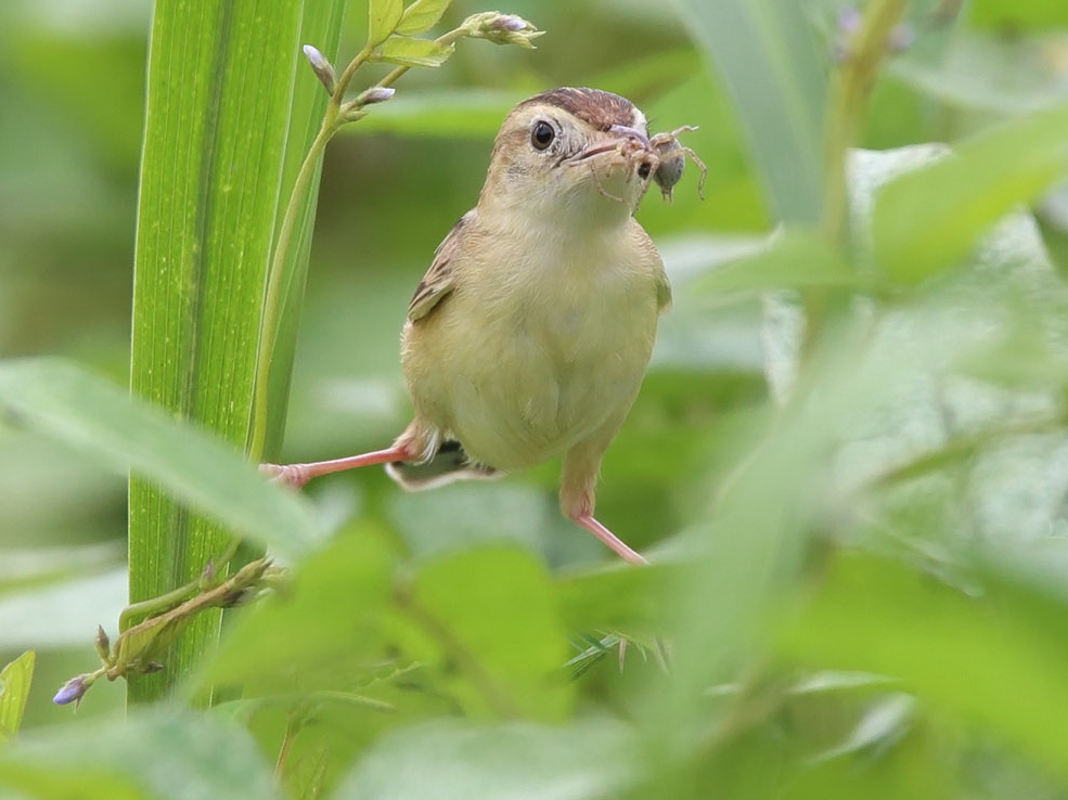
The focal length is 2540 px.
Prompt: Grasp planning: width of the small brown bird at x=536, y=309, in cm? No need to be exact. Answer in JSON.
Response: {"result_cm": 4}

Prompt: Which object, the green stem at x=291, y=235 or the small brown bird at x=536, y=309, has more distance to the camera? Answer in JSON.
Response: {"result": "small brown bird"}

